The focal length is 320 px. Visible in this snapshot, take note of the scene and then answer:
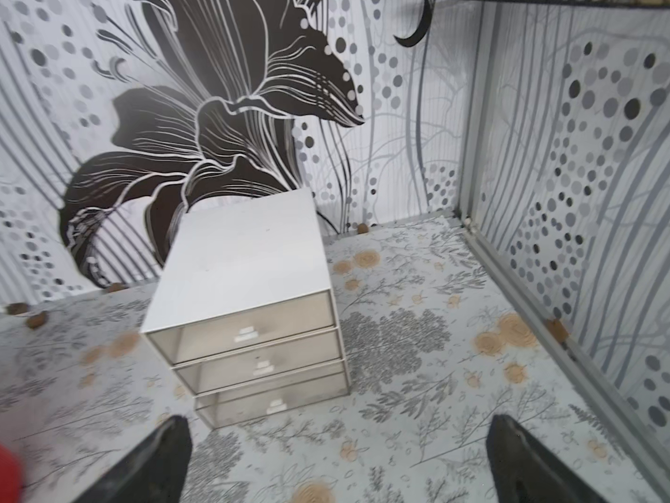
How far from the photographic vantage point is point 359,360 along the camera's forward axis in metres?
0.371

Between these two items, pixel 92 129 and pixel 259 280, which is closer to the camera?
pixel 259 280

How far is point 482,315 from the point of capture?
0.389 meters

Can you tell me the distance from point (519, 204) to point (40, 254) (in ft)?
2.443

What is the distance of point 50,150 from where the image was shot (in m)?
0.441

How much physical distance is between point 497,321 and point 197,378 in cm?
33.8

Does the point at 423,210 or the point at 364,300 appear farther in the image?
the point at 423,210

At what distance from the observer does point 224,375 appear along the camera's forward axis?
12.11 inches

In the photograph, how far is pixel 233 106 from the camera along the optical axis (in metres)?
0.448

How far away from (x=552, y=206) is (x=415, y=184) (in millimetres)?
214

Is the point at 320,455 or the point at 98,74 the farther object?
the point at 98,74

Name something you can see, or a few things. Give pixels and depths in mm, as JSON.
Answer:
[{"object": "white drawer box", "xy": [243, 283], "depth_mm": 278}]

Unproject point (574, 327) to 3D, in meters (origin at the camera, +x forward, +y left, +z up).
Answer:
(0.393, -0.301, -0.089)

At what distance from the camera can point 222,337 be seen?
0.902ft

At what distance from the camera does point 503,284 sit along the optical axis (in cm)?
44.3

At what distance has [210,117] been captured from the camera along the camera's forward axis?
1.481ft

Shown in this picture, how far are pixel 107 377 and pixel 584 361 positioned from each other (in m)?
0.588

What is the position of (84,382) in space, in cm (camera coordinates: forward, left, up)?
(40.7, 31.9, -15.6)
